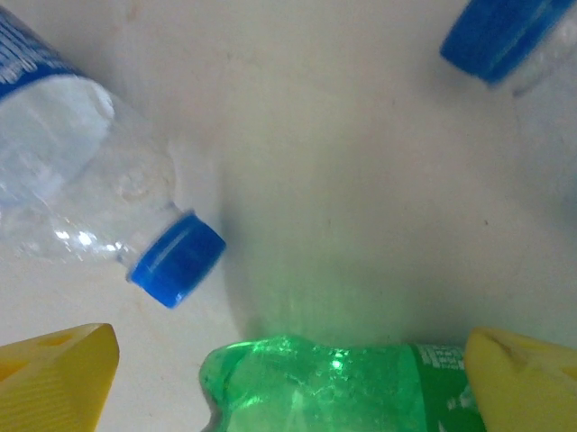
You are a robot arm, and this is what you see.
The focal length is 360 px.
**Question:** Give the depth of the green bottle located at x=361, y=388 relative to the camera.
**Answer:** 11.2 cm

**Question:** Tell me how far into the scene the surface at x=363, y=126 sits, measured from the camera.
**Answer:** 13.0 cm

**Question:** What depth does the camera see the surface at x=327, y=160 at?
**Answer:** 13.4 cm

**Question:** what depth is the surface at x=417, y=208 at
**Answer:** 13.1 cm

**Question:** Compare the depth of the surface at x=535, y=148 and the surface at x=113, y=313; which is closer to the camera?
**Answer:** the surface at x=535, y=148

